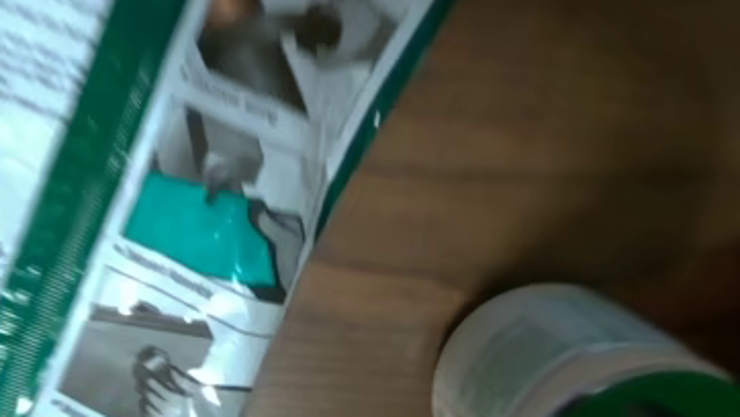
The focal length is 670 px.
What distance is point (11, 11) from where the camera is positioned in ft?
0.504

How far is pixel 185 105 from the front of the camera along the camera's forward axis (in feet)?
0.526

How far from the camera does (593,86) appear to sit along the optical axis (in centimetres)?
20.4

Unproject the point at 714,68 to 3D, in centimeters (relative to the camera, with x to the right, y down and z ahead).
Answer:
(9.8, -4.0, 21.1)

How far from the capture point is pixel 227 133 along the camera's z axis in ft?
0.530

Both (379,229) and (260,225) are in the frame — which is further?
(379,229)

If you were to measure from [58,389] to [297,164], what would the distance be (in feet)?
0.293

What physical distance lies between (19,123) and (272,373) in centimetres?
10.4

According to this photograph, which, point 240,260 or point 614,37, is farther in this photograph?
point 614,37

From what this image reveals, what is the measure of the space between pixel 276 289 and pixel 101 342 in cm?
5.0

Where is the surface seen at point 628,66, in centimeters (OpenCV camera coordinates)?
(7.2, -4.0, 20.5)

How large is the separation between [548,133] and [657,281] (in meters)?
0.061

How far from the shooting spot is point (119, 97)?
6.31 inches

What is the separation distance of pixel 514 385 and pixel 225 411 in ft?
0.242

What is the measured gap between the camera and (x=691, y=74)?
20.9cm

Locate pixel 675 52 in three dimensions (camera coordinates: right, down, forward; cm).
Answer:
(8.6, -4.5, 20.7)

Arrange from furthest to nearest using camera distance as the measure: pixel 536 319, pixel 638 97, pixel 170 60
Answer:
pixel 638 97 > pixel 536 319 > pixel 170 60

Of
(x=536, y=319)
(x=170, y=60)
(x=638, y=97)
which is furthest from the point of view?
(x=638, y=97)

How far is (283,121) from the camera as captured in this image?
0.542 feet

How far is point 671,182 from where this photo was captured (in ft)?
0.707

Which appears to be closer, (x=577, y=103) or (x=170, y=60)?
(x=170, y=60)

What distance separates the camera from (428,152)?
0.197 meters

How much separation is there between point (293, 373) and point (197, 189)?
0.071 metres
